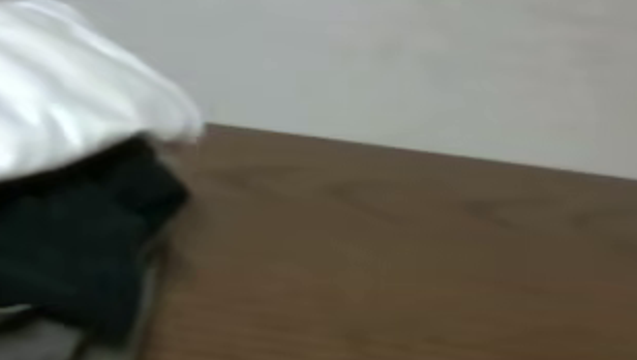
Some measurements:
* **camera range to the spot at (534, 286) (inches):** 18.1
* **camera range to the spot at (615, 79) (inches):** 24.1
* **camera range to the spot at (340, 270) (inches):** 17.5
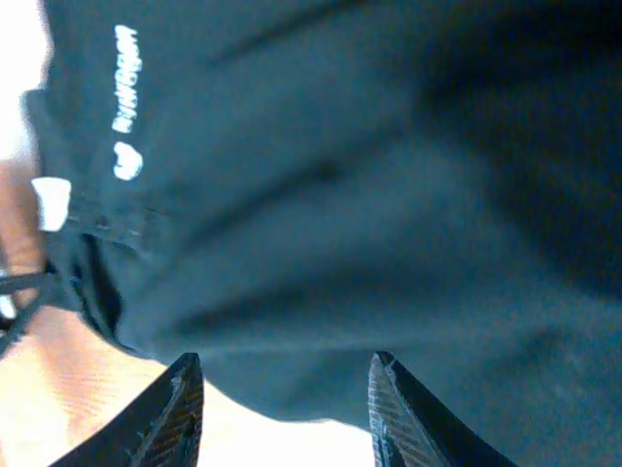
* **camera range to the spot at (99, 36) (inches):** 10.5
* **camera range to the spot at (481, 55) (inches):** 5.7
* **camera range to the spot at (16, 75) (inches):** 15.1
